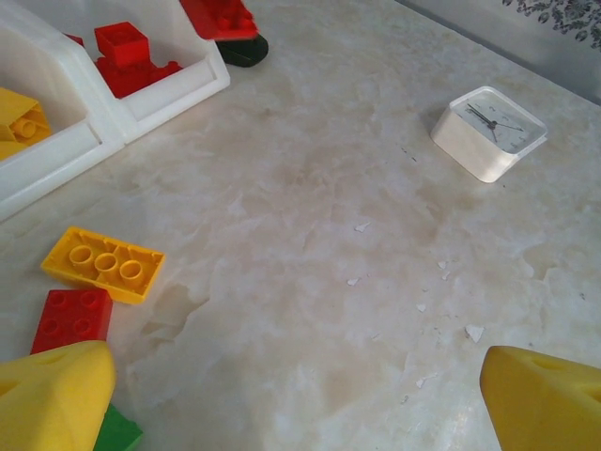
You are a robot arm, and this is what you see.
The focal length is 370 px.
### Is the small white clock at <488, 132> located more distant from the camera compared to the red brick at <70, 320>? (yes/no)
yes

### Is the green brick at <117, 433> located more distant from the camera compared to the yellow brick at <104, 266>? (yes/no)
no

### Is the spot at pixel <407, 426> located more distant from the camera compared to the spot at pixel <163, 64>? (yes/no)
no

